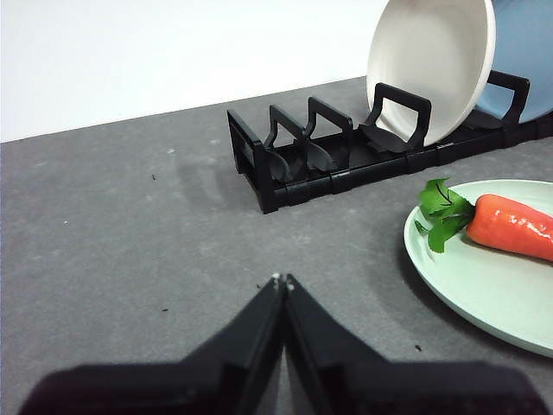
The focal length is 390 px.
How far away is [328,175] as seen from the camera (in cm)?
42.1

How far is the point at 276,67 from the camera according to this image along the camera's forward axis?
775mm

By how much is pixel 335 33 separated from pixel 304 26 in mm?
70

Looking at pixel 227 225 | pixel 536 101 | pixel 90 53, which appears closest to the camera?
pixel 227 225

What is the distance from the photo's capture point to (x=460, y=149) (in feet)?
1.52

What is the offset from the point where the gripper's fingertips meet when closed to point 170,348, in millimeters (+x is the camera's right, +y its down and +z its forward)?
(-77, 66, 146)

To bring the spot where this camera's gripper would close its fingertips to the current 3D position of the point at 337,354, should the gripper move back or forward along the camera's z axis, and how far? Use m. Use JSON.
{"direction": "back", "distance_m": 0.042}

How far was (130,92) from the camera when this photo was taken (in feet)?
2.29

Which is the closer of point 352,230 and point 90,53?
point 352,230

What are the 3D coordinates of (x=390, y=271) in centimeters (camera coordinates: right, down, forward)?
(8.6, 5.1, 31.4)

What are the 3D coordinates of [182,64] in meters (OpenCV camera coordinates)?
(-0.180, -0.259, 0.709)

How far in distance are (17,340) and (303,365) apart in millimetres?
287

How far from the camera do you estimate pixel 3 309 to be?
0.31 m

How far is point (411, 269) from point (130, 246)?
10.04 inches

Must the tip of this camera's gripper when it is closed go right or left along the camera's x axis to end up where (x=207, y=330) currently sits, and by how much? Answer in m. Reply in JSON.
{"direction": "left", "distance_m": 0.054}

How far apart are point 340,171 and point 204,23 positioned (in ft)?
1.43

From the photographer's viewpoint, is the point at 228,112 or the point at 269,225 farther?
the point at 228,112

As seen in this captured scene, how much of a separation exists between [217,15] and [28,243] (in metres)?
0.50

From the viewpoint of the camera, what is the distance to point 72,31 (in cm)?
62.6

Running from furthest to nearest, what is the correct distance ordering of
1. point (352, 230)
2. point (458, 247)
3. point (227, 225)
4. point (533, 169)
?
point (533, 169) > point (227, 225) > point (352, 230) > point (458, 247)

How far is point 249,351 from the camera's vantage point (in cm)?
8.2

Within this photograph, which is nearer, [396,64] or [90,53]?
[396,64]

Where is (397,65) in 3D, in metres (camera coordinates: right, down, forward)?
(0.147, -0.184, 0.508)

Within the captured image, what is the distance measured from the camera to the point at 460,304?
247 millimetres

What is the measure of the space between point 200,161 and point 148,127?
0.624 ft

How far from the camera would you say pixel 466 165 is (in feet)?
1.49

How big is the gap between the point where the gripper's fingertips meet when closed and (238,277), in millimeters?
206
